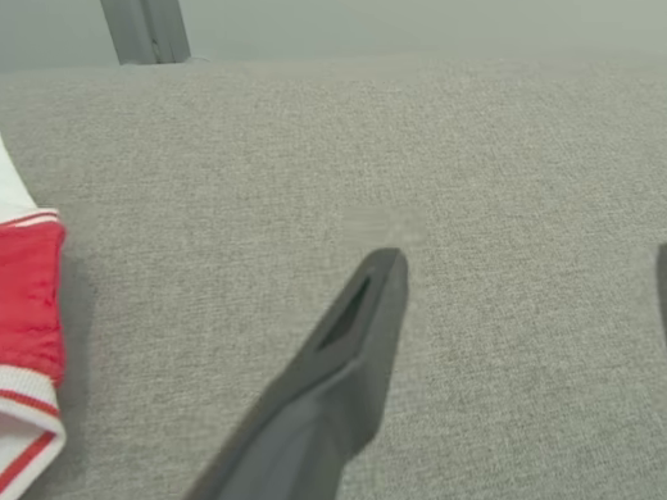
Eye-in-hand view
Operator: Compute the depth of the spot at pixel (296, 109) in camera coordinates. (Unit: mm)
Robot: 374mm.
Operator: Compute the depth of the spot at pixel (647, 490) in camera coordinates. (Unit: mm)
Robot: 183mm.
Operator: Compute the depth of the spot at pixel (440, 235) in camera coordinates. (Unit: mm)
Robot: 274mm.
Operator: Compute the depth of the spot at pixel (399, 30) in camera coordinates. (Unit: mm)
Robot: 756mm.
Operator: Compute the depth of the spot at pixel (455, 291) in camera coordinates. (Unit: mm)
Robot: 248mm.
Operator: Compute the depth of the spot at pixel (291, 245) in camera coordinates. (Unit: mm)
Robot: 275mm.
